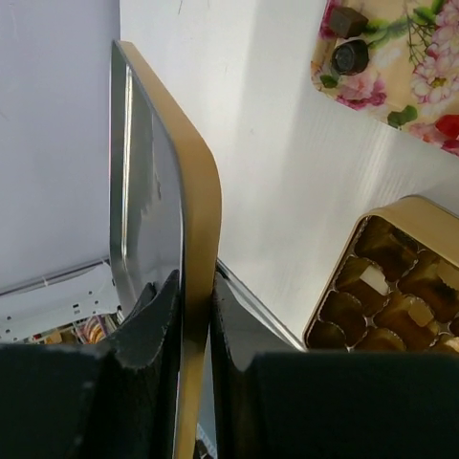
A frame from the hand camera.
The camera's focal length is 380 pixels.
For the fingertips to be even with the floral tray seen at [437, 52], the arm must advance 182mm.
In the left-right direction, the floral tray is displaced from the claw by 166mm to the right.
